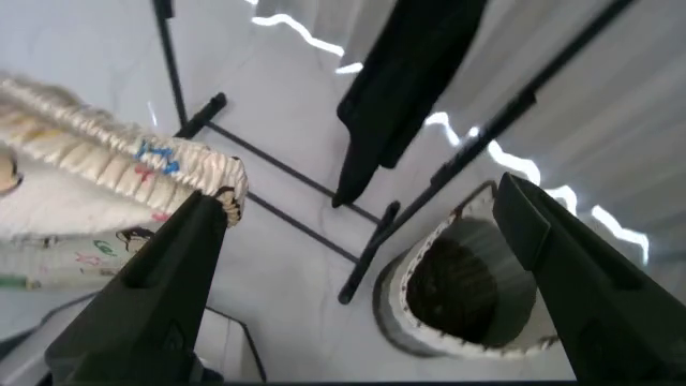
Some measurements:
distance the surface at column 461, row 300 and the surface at column 58, row 70
Use a full sentence.
The straight-line distance between the surface at column 461, row 300 and the surface at column 58, row 70 is 5.0 feet.
What is the depth separation between the surface at column 511, row 279 and the surface at column 673, row 278, the farther of the two? Use a full sentence.
Measured from the camera, the surface at column 673, row 278 sits behind the surface at column 511, row 279 by 0.7 feet.
Find the depth of the surface at column 309, row 87. Use a full sentence.
The camera is separated from the surface at column 309, row 87 by 4.6 feet.
is the camera less than 2 feet away from the surface at column 461, row 300
Answer yes or no.
no
